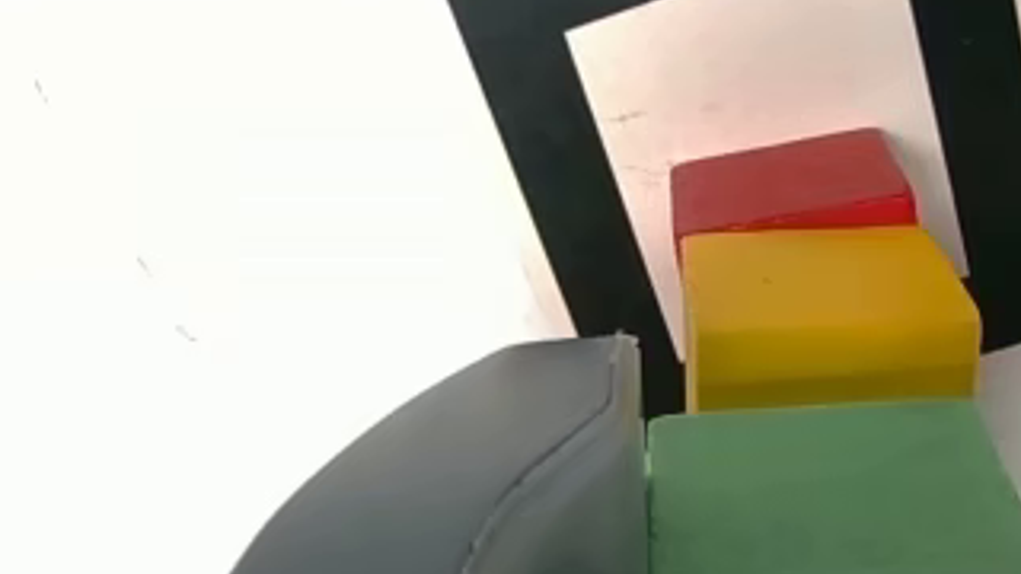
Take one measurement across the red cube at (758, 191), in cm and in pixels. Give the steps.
True size ≈ 4.1 cm
Edges: (672, 202), (907, 174)
Size in the image = √((907 - 672)² + (202 - 174)²) = 237 px
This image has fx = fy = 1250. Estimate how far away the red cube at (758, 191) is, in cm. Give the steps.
Depth = focal length × true size / size in the image = 1250 × 4.1 / 237 = 21.6 cm
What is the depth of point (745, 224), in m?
0.21
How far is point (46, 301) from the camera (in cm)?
25.4
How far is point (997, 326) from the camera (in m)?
0.26
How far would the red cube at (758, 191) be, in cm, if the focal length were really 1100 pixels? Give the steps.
Depth = focal length × true size / size in the image = 1100 × 4.1 / 237 = 19.0 cm
